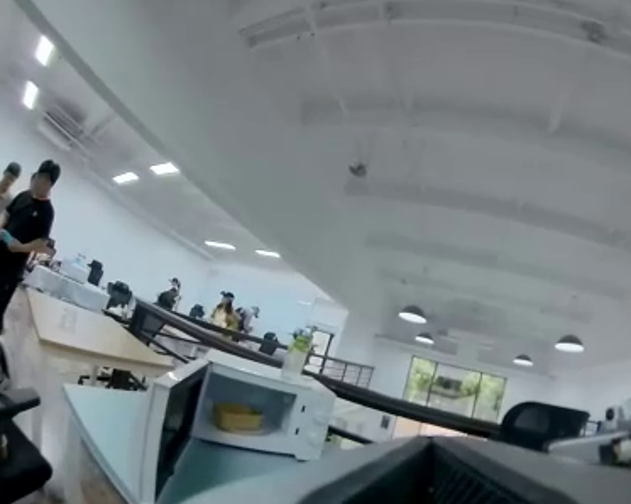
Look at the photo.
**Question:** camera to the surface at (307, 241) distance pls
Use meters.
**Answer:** 4.120

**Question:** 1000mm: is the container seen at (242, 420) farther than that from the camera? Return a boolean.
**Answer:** false

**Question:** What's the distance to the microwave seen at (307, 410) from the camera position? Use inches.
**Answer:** 30.3

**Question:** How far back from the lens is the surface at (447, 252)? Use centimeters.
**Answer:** 427.8

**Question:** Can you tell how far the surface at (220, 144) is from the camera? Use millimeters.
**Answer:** 2594

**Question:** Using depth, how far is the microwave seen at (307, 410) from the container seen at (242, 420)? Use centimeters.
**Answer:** 22.2

